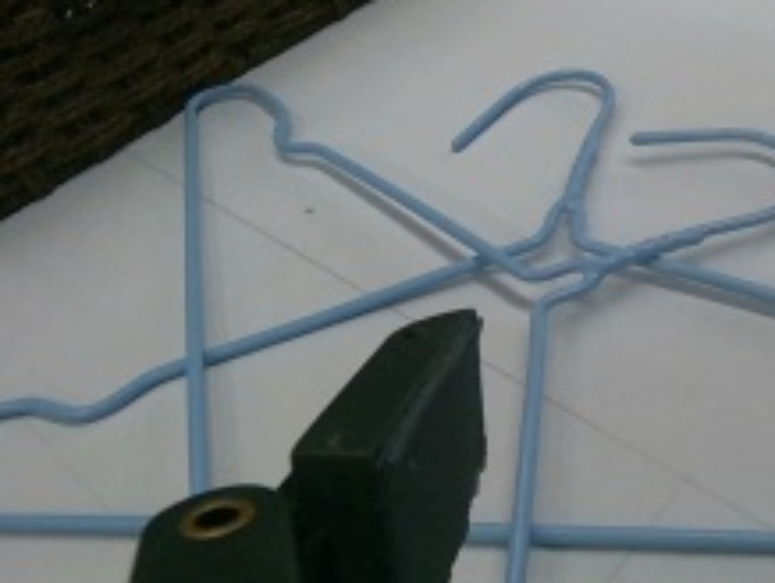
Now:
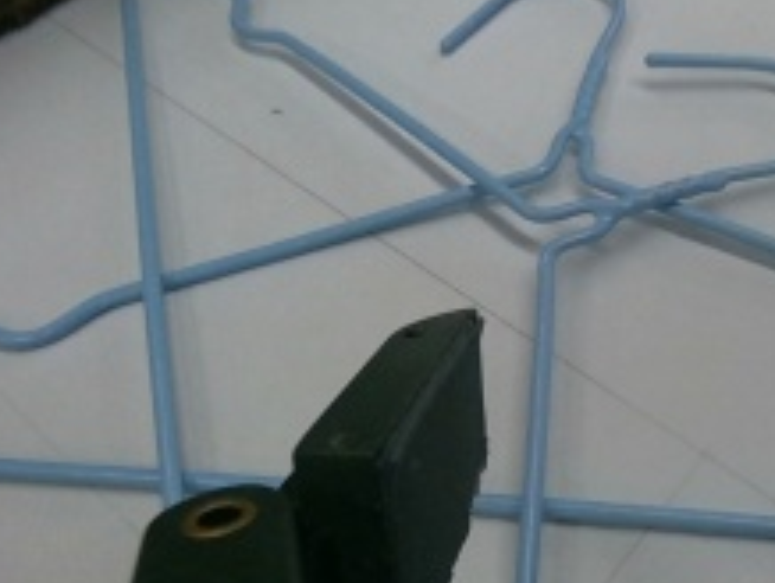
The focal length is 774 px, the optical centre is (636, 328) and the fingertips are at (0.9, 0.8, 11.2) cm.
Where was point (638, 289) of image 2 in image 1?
[624, 337]
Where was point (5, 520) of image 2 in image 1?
[56, 569]
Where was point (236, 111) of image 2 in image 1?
[275, 213]
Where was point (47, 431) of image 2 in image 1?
[98, 491]
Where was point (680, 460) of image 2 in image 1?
[663, 485]
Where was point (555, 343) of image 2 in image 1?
[546, 383]
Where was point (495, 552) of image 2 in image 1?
[485, 578]
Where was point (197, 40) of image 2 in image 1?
[245, 158]
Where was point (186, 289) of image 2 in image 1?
[224, 363]
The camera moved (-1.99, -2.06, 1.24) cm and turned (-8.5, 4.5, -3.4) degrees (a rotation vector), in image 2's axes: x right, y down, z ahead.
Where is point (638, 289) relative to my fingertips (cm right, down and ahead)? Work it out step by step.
Same point in image 1: (624, 337)
Lens distortion: small
With the camera's turn undone = (624, 337) rotated by (8.5, -4.5, 3.4) degrees = (565, 219)
Disparity in x = 565 - 638 = -73 px
Pixels from centre = 565 - 636 = -71 px
Depth = (focal length × move right - pixels from centre × move ahead) / disparity = (774 × (-1.99) - (-71) × 1.24) / (-73) = (-1540.26 - (-88.04)) / (-73) = -1452.22 / (-73) = 19.9 cm
Right of the camera = (x - centre x) × depth / focal length = (638 - 636) × 19.9 / 774 = 0.1 cm
Down from the camera = (y - centre y) × depth / focal length = (289 - 328) × 19.9 / 774 = -1.0 cm
Offset = (right, down, depth) - fingertips = (0.1, -1.0, 19.9) - (0.9, 0.8, 11.2) = (-0.8, -1.8, 8.7) cm
Would closing now pinch that exact spot? no
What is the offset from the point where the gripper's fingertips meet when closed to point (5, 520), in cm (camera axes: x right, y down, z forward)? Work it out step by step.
Same point in image 1: (56, 569)
Lens distortion: small
With the camera's turn undone = (56, 569) rotated by (8.5, -4.5, 3.4) degrees = (-34, 422)
Disparity in y = 422 - 520 = -98 px
Pixels from centre = 422 - 328 = 94 px
Depth = (focal length × move down - pixels from centre × move ahead) / disparity = (774 × (-2.06) - 94 × 1.24) / (-98) = (-1594.44 - 116.56) / (-98) = -1711 / (-98) = 17.5 cm
Right of the camera ≈ -14.5 cm
Down from the camera ≈ 4.4 cm
Offset = (right, down, depth) - fingertips = (-14.5, 4.4, 17.5) - (0.9, 0.8, 11.2) = (-15.4, 3.6, 6.3) cm
Would closing now pinch that exact spot? no
